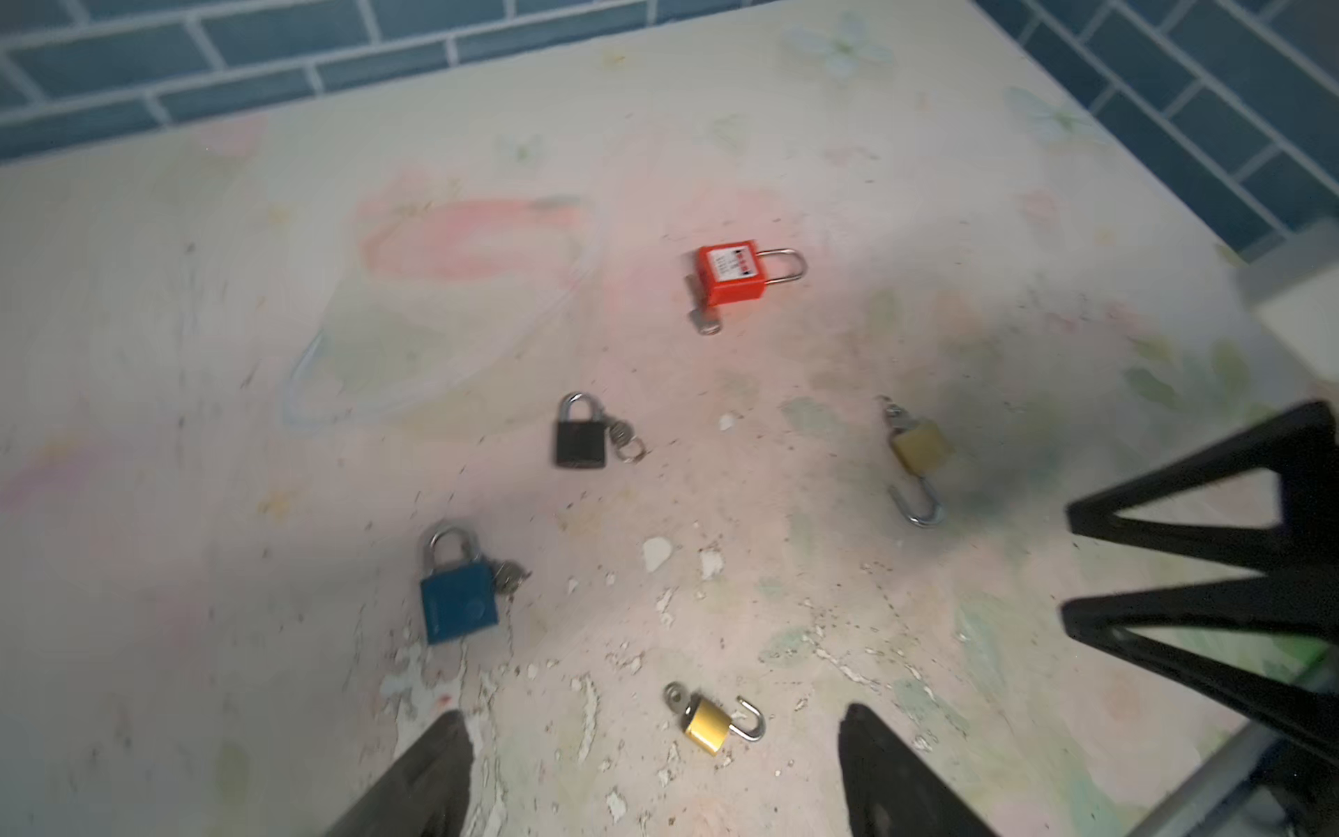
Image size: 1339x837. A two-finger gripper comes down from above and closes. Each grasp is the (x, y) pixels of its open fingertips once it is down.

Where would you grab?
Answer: [[543, 448], [625, 447]]

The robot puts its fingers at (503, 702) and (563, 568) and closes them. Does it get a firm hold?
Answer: No

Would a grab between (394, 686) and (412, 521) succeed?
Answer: No

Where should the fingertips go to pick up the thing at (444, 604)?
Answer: [[428, 668], [492, 537]]

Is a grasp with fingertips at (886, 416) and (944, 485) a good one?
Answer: Yes

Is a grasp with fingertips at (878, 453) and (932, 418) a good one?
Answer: Yes

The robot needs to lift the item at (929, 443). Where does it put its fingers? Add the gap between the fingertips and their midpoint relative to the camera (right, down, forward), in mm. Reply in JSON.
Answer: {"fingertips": [[897, 417], [937, 479]], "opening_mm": 48, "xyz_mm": [190, -6, 335]}

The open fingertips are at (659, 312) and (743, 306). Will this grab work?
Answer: No

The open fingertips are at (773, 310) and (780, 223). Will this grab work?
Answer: No

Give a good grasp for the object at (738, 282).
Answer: [[682, 281], [775, 284]]

